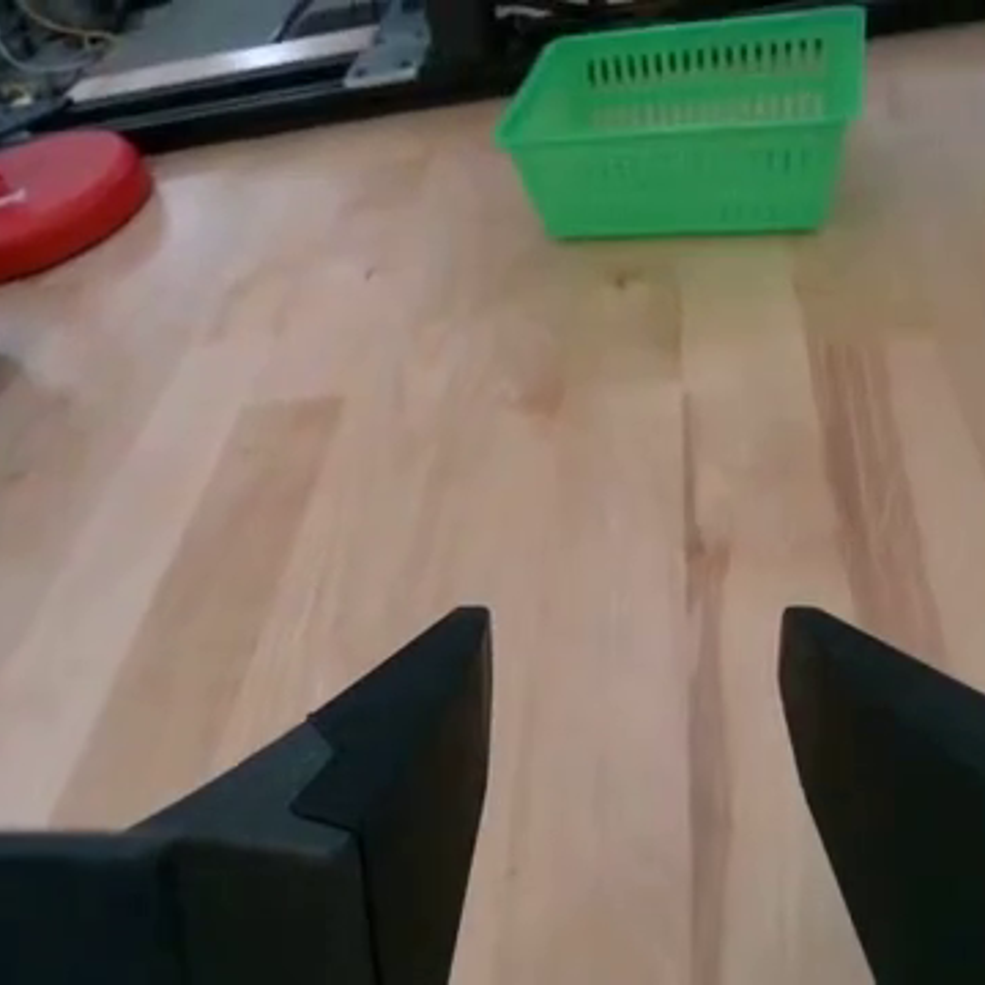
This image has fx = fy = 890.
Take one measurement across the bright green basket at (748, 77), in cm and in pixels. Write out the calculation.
Actual size ≈ 15.3 cm
Edge pixels: (496, 136), (854, 117)
Size in the image = √((854 − 496)² + (136 − 117)²) = 359 px
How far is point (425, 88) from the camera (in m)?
0.559
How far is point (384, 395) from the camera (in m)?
0.372
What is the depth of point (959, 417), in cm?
30.2
